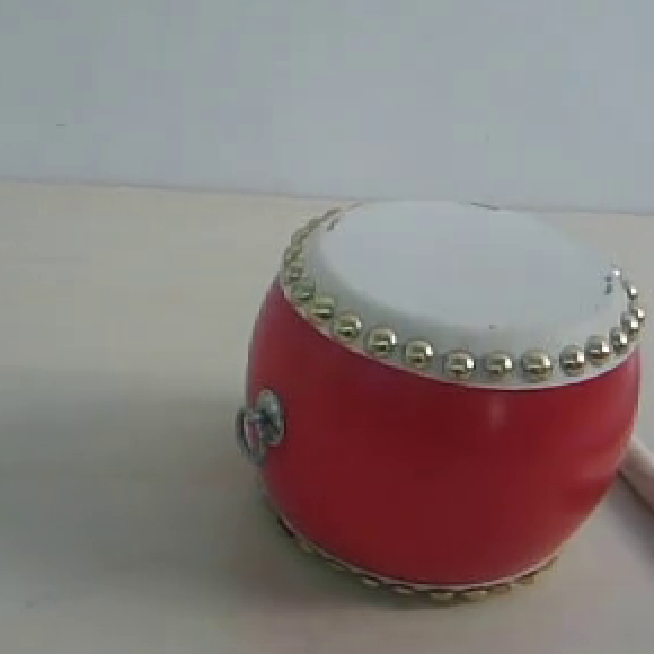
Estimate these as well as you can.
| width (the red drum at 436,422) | 13.3 cm |
